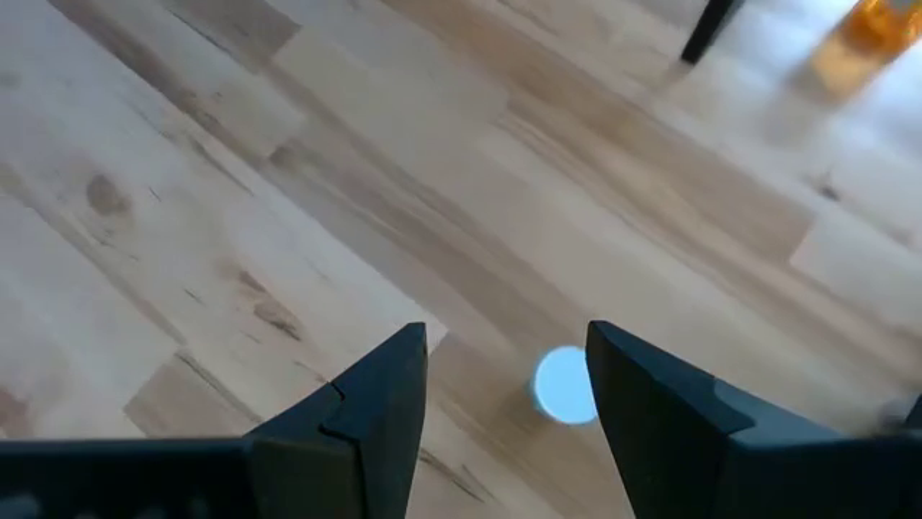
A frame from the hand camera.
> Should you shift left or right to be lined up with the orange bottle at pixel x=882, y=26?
Confirmed: right.
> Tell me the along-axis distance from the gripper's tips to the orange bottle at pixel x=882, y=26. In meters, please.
I'd say 0.208 m.
